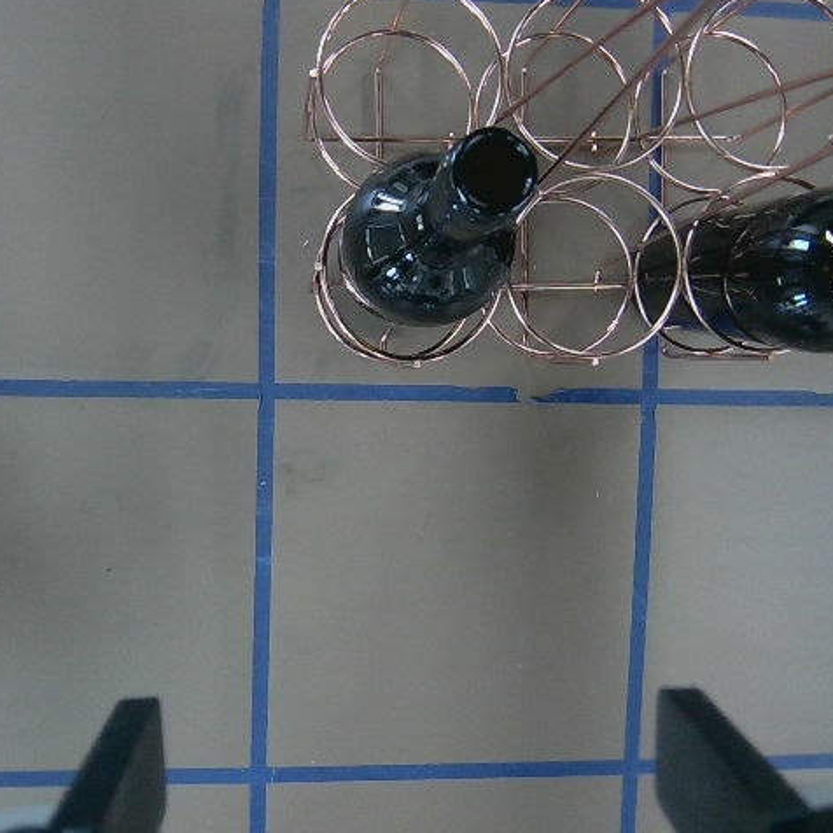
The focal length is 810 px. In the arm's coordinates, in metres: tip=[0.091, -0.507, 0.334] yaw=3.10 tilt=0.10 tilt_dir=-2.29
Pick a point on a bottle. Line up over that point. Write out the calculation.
Bottle: at (427, 245)
Spot straight below the gripper: (330, 502)
Gap right in the image ≈ 0.029 m
Gap up in the image ≈ 0.118 m
Image right, in the arm's axes = (cos(yaw), sin(yaw)) = (cos(3.10), sin(3.10)) = (-0.999, 0.042)
Image up, in the arm's axes = (-sin(yaw), cos(yaw)) = (-0.042, -0.999)
Move = gap right · image right + gap up · image up = 0.029 · (-0.999, 0.042) + 0.118 · (-0.042, -0.999) = (-0.034, -0.117) m
New position = tip + move = (0.091, -0.507) + (-0.034, -0.117) = (0.057, -0.624) m
Distance to move = √((-0.034)² + (-0.117)²) = 0.122 m
Lined up before the move (within 0.02 m)? 0.122 ≥ 0.02, so no
